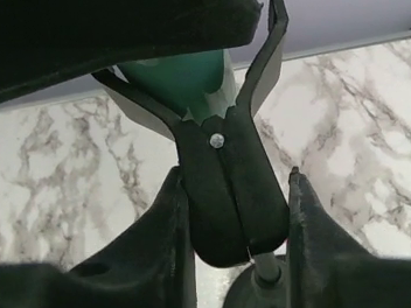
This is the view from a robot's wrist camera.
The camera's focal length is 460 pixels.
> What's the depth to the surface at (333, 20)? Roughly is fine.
In camera coordinates, the surface at (333, 20) has a depth of 604 millimetres.
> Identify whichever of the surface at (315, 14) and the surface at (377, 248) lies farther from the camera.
Comparing the surface at (377, 248) and the surface at (315, 14), the more distant object is the surface at (315, 14).
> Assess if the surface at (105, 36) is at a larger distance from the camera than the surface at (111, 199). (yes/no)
No.
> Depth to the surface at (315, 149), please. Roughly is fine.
The surface at (315, 149) lies at roughly 498 millimetres from the camera.
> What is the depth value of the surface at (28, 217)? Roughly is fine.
The surface at (28, 217) has a depth from the camera of 478 millimetres.
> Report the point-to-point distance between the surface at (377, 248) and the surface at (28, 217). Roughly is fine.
The segment joining the surface at (377, 248) and the surface at (28, 217) has a length of 340 millimetres.
